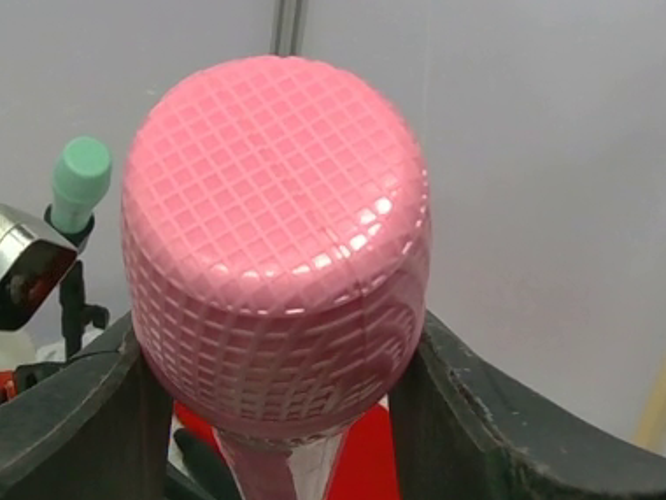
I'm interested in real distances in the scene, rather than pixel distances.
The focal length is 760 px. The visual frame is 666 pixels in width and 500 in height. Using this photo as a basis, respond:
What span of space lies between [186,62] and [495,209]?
1.288ft

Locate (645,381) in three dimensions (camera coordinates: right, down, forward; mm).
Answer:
(298, 126, 750)

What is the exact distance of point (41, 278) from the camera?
0.28 metres

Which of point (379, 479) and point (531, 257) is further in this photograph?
point (531, 257)

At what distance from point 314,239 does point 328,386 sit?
2.5 centimetres

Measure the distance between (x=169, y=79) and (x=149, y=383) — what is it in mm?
807

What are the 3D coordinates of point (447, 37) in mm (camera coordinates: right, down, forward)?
(121, -226, 808)

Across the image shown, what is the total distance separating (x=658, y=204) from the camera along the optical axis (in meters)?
0.70

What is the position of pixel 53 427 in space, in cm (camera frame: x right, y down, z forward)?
(-3.1, 2.0, 8.3)

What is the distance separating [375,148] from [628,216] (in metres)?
0.68

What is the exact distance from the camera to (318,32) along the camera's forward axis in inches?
36.86

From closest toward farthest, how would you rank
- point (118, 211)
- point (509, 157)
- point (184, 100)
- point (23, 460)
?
point (23, 460)
point (184, 100)
point (509, 157)
point (118, 211)

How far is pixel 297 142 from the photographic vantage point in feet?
0.32

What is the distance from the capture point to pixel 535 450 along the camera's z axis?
3.00 inches

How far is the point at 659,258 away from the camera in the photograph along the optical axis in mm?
709

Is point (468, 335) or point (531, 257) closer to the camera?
point (531, 257)

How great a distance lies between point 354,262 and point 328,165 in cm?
1.3

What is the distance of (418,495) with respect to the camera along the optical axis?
0.375 feet

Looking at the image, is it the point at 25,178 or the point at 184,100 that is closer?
the point at 184,100

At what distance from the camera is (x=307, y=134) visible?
0.324ft

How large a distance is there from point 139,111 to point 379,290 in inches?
32.25

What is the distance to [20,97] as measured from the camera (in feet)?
2.48

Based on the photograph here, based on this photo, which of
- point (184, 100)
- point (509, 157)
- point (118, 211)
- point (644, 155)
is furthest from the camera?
point (118, 211)
